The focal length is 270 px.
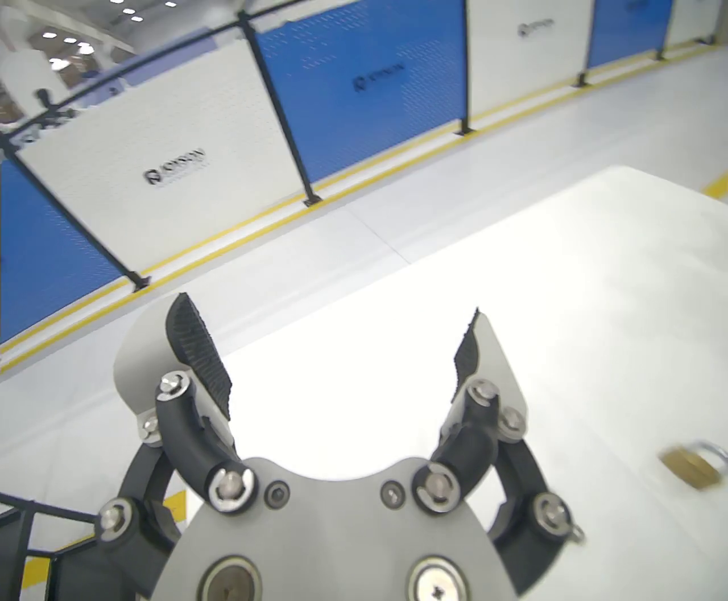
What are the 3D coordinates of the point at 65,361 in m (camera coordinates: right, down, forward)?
(-1.868, 0.388, 1.695)

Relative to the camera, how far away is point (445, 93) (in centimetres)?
201.3

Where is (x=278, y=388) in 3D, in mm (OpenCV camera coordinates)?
(-98, 127, 406)

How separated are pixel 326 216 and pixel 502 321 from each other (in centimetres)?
168.2

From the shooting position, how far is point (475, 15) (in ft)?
5.67

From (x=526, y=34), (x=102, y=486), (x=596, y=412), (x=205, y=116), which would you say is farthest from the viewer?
(x=526, y=34)

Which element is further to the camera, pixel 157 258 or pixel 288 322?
pixel 157 258

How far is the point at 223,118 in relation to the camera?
1.60 m

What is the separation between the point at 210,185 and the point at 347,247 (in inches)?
41.49

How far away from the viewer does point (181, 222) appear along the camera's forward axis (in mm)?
1887

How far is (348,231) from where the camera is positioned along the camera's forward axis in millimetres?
1727

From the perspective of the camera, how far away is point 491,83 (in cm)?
208.9

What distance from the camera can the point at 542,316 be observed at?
374mm

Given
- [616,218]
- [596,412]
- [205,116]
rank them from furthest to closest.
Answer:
[205,116] → [616,218] → [596,412]

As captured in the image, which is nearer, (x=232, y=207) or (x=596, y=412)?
(x=596, y=412)

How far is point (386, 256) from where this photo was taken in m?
1.49

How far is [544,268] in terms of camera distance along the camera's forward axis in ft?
1.39

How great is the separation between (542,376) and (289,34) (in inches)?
81.72

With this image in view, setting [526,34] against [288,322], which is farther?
[526,34]

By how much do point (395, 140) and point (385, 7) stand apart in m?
0.79

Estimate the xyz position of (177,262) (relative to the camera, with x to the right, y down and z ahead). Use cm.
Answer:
(-127.1, -31.2, 203.4)

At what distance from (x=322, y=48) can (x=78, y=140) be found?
1507 mm

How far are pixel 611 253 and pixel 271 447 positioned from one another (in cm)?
58.6
